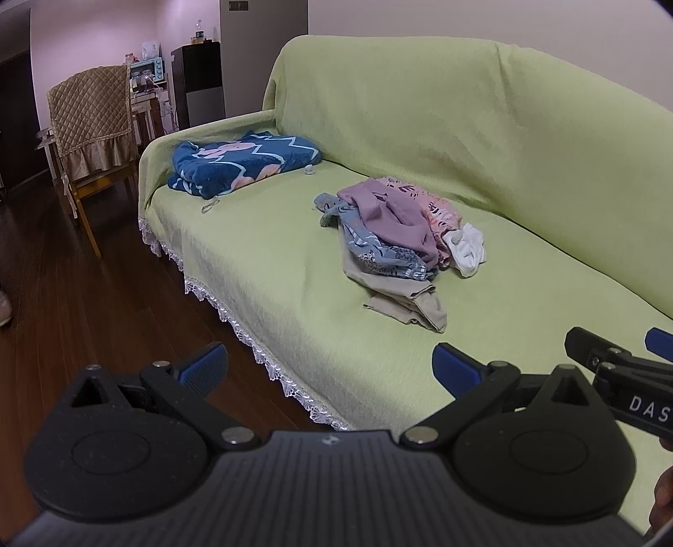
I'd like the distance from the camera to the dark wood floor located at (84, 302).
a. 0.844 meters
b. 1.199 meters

b

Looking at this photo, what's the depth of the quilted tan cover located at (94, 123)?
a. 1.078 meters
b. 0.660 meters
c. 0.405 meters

a

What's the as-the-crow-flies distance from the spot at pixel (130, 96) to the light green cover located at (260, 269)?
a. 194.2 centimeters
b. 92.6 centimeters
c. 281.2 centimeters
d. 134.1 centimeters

d

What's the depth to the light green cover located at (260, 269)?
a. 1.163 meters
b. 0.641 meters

b

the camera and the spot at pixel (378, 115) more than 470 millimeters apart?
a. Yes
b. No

a

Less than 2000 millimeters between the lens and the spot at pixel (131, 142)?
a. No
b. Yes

b

